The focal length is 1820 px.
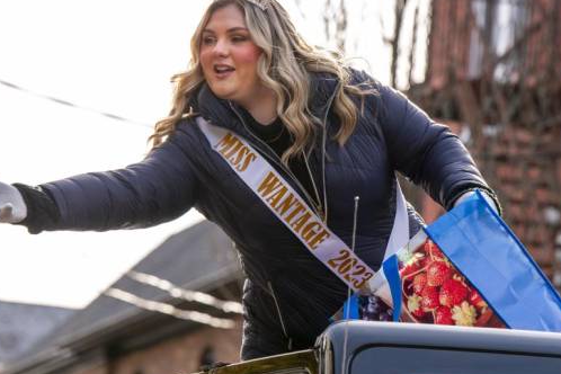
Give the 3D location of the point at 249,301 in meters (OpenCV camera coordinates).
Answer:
(-0.10, 0.36, 5.71)

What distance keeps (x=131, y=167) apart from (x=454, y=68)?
11724mm

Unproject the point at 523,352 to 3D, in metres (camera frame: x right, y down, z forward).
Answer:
(0.56, 0.38, 4.16)

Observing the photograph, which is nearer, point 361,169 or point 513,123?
point 361,169

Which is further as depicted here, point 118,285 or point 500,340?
point 118,285

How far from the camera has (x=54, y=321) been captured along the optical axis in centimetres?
7047

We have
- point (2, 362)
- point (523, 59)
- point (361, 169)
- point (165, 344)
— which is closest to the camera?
point (361, 169)

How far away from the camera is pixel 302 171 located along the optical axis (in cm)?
538

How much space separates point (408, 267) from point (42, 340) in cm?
4320

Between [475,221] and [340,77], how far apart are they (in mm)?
842

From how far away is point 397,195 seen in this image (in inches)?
218

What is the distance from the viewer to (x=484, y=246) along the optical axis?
478 centimetres

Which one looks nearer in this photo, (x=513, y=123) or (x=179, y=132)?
(x=179, y=132)

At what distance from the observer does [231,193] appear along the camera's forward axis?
17.8 feet

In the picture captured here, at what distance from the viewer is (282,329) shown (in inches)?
219

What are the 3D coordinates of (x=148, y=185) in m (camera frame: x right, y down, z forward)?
(-0.39, -0.01, 5.40)

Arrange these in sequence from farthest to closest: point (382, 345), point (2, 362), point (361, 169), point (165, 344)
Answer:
point (2, 362)
point (165, 344)
point (361, 169)
point (382, 345)

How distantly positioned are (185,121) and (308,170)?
49cm

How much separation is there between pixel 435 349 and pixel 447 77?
43.1 ft

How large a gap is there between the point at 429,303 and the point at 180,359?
1088 inches

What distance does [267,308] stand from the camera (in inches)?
220

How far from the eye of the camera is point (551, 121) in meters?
17.6

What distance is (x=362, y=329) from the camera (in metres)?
4.16
